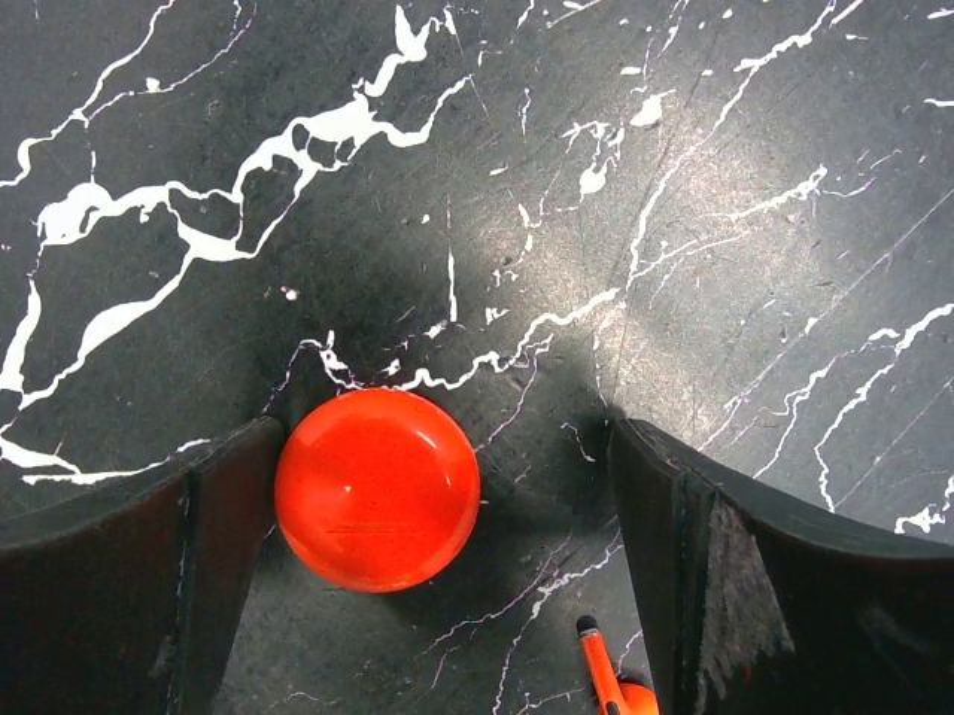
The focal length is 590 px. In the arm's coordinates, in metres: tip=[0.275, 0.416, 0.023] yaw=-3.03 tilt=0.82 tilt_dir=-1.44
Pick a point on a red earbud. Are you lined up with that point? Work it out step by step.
Red earbud: pixel (602, 663)
Where the gripper would land if lowered vertically: (446, 429)
Gap right in the image: about 0.040 m
Gap up in the image: about -0.063 m
Image right, in the arm's axes = (cos(yaw), sin(yaw)) = (cos(-3.03), sin(-3.03)) = (-0.994, -0.111)
Image up, in the arm's axes = (-sin(yaw), cos(yaw)) = (0.111, -0.994)
Move = gap right * image right + gap up * image up = 0.040 * (-0.994, -0.111) + (-0.063) * (0.111, -0.994) = (-0.047, 0.058) m
Goal = tip + move = (0.275, 0.416) + (-0.047, 0.058) = (0.228, 0.474) m
Length of the move = sqrt((-0.047)^2 + 0.058^2) = 0.075 m
Lined up (within 0.02 m)? 0.075 >= 0.02, so no
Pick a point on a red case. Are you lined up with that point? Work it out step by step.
Red case: pixel (377, 490)
Where the gripper would land if lowered vertically: (446, 429)
Gap right in the image: about -0.015 m
Gap up in the image: about -0.011 m
Image right, in the arm's axes = (cos(yaw), sin(yaw)) = (cos(-3.03), sin(-3.03)) = (-0.994, -0.111)
Image up, in the arm's axes = (-sin(yaw), cos(yaw)) = (0.111, -0.994)
Move = gap right * image right + gap up * image up = -0.015 * (-0.994, -0.111) + (-0.011) * (0.111, -0.994) = (0.014, 0.013) m
Goal = tip + move = (0.275, 0.416) + (0.014, 0.013) = (0.289, 0.429) m
Length of the move = sqrt(0.014^2 + 0.013^2) = 0.019 m
Lined up (within 0.02 m)? 0.019 < 0.02, so yes
